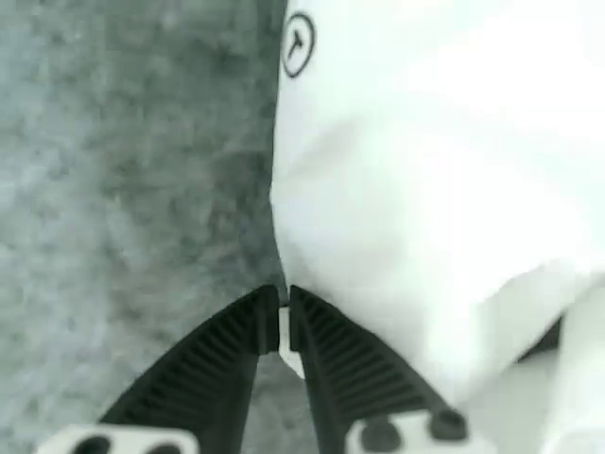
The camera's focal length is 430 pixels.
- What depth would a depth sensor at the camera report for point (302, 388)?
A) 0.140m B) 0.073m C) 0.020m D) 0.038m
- A
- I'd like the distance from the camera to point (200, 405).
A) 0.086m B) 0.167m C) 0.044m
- A
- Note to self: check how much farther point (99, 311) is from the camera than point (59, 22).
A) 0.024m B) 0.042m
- A
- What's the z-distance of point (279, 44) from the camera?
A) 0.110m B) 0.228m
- A
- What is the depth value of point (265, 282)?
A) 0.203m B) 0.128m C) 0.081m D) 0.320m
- B
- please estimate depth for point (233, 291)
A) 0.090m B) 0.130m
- B
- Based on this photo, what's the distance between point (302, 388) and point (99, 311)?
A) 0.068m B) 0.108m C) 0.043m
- A
